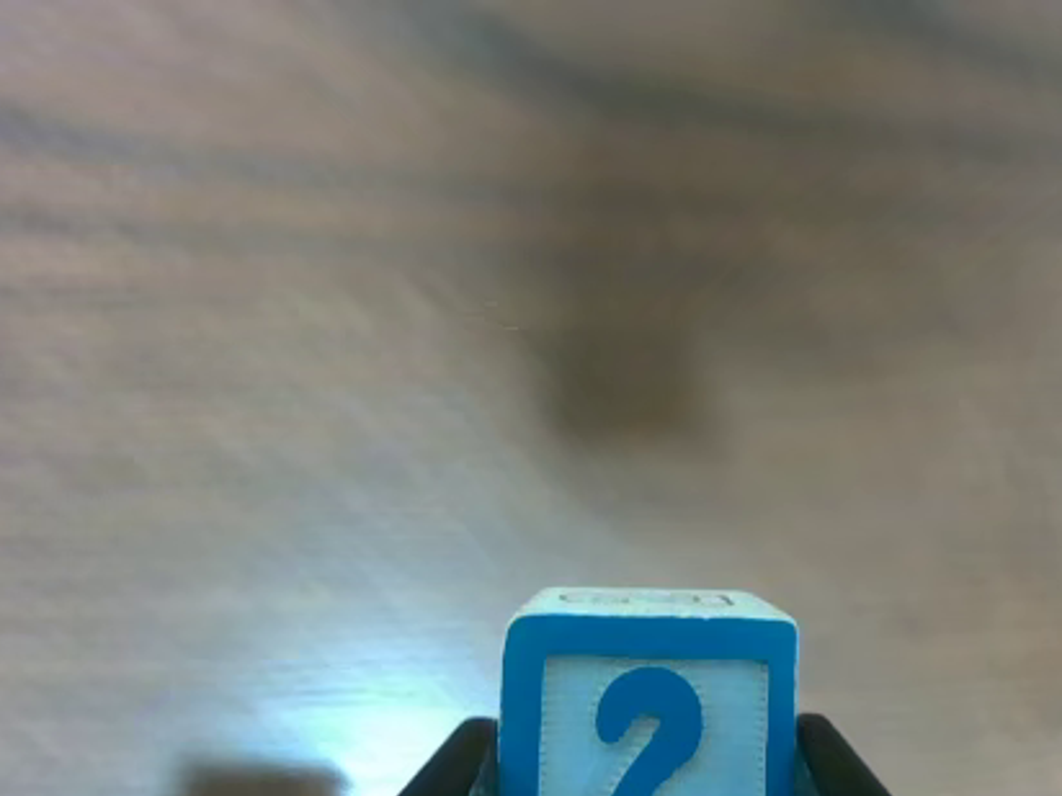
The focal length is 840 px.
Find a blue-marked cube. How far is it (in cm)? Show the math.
Pixel: (648, 671)
Endpoints: (498, 745), (792, 754)
Apparent span = sqrt((792 - 498)**2 + (754 - 745)**2) = 294 px
Real span ~ 2.8 cm
Depth = focal length * real span / apparent span = 840 * 2.8 / 294 = 8.0 cm
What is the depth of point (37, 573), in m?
0.15
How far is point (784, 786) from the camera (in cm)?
8.1
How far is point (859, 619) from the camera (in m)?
0.17
